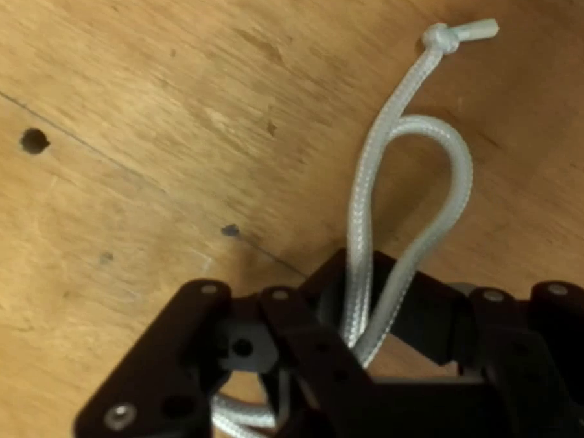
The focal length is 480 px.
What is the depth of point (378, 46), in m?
0.168
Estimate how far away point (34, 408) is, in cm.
18.6
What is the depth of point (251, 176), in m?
0.174
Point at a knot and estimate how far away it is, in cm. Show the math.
Position in the image: (439, 37)
Edge pixels: (425, 32), (459, 44)
Apparent size = √((459 − 425)² + (44 − 32)²) = 36 px
Actual size ≈ 1.2 cm
Depth = focal length × actual size / apparent size = 480 × 1.2 / 36 = 16.0 cm
